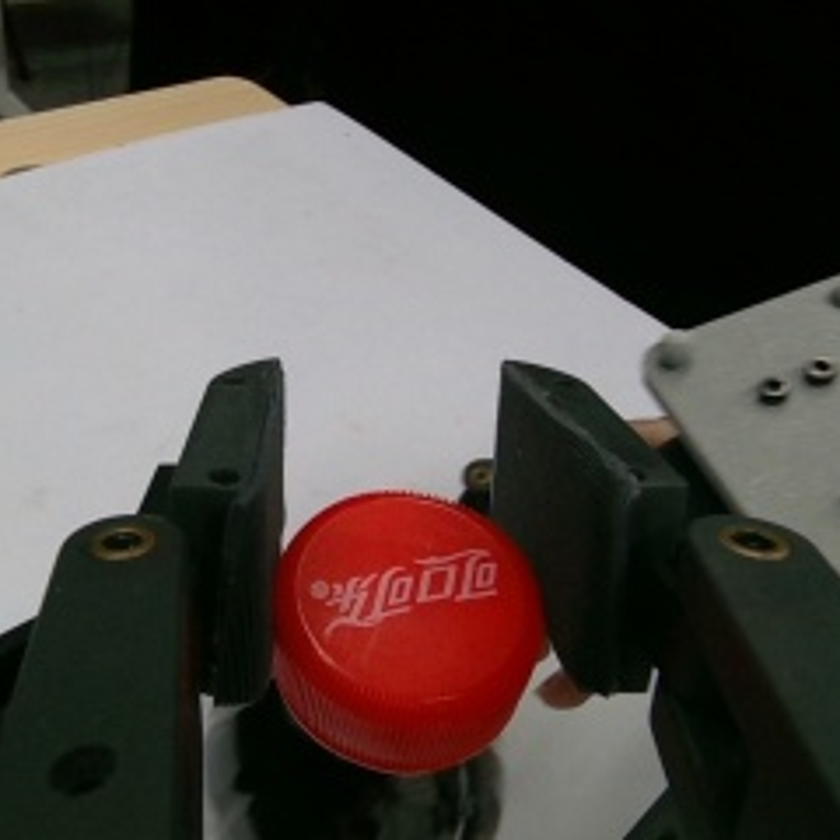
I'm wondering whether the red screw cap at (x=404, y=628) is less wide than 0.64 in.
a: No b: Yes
a: No
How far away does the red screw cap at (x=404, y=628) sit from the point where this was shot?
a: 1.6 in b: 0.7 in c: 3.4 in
c: 3.4 in
